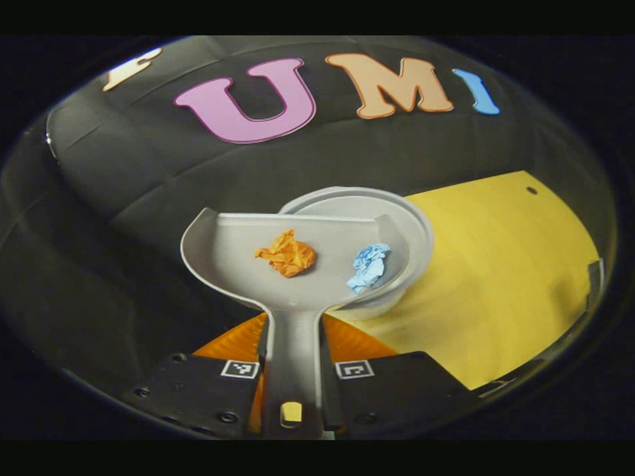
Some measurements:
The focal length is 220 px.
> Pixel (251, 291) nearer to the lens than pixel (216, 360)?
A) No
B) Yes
A
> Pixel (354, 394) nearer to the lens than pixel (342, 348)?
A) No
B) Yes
B
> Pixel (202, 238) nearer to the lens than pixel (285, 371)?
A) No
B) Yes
A
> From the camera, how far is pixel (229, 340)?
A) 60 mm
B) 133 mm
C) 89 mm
C
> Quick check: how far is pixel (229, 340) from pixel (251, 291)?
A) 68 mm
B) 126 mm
A
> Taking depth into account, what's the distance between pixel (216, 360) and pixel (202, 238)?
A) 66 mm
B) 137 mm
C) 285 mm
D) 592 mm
B
